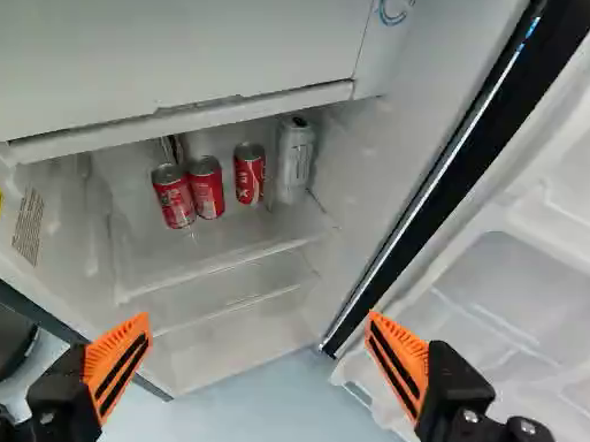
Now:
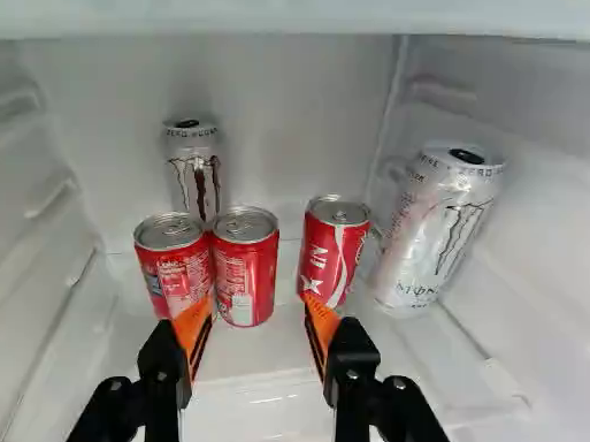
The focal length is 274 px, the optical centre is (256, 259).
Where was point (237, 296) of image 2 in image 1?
[206, 203]
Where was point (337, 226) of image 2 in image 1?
[249, 160]
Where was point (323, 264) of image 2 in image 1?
[246, 180]
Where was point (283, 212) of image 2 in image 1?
[223, 150]
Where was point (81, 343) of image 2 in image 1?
[121, 246]
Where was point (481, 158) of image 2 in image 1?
[305, 121]
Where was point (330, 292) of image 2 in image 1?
[252, 195]
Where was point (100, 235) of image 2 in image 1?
[108, 181]
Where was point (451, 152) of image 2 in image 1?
[293, 119]
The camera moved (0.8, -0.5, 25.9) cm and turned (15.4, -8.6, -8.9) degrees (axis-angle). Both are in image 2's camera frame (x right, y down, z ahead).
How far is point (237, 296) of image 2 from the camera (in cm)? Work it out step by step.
Match in image 1: (206, 203)
Lens distortion: small
Corrected for the turn = (206, 203) rotated by (-15.4, 8.6, 8.9) degrees = (252, 274)
Disparity in y = 274 - 296 = -22 px
Pixels from centre = 274 - 259 = 15 px
Depth = (focal length · move down - pixels from centre · move ahead) / disparity = (274 · (-0.5) - 15 · 25.9) / (-22) = (-137 - 388.5) / (-22) = -525.5 / (-22) = 23.9 cm
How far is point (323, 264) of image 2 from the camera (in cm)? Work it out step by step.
Match in image 1: (246, 180)
Lens distortion: small
Corrected for the turn = (246, 180) rotated by (-15.4, 8.6, 8.9) degrees = (293, 258)
Disparity in x = 293 - 323 = -30 px
Pixels from centre = 293 - 256 = 37 px
Depth = (focal length · move right - pixels from centre · move ahead) / disparity = (274 · 0.8 - 37 · 25.9) / (-30) = (219.2 - 958.3) / (-30) = -739.1 / (-30) = 24.6 cm
